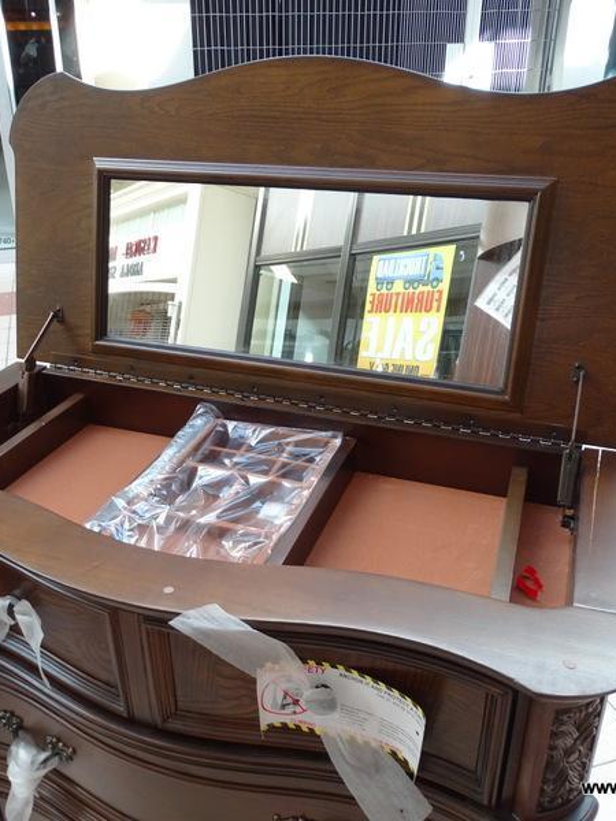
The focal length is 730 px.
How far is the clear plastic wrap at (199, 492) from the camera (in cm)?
112.7
